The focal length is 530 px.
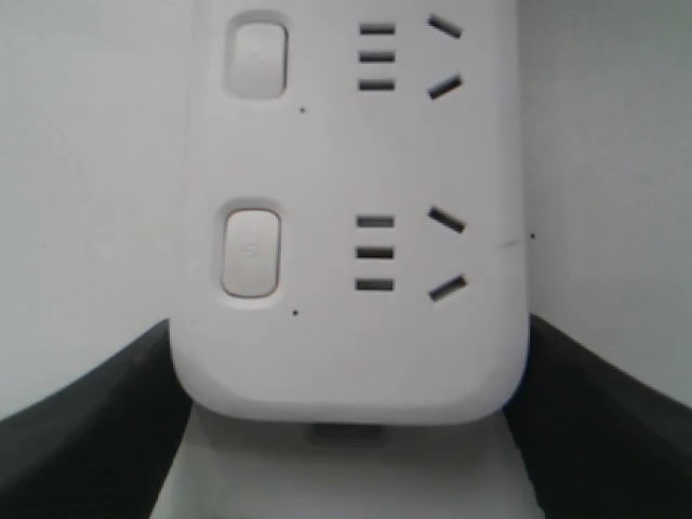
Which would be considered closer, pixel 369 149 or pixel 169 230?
pixel 369 149

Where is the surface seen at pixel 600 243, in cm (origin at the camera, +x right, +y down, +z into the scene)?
(6.3, 0.2, 13.2)

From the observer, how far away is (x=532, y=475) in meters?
0.110

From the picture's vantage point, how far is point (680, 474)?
7.4 centimetres

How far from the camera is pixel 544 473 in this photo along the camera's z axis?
10.4cm

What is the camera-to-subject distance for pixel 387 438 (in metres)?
0.126

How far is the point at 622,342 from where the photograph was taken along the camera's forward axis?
0.419 ft

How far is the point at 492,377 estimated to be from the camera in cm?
9.7

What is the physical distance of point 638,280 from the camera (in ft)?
0.427

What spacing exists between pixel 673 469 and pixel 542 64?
0.337 feet

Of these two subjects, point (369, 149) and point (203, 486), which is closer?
point (369, 149)

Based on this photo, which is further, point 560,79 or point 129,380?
point 560,79

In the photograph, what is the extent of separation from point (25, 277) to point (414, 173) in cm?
10.3

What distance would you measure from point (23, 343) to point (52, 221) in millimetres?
31

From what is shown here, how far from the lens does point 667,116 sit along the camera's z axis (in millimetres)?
137

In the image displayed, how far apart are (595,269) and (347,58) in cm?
7.8

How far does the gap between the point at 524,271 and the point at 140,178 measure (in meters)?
0.098

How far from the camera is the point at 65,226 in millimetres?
139

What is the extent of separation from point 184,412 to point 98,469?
3.4cm

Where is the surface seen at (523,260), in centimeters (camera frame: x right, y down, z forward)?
(3.5, 0.5, 10.4)

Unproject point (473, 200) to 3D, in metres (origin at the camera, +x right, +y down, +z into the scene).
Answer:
(0.025, -0.007, 0.103)
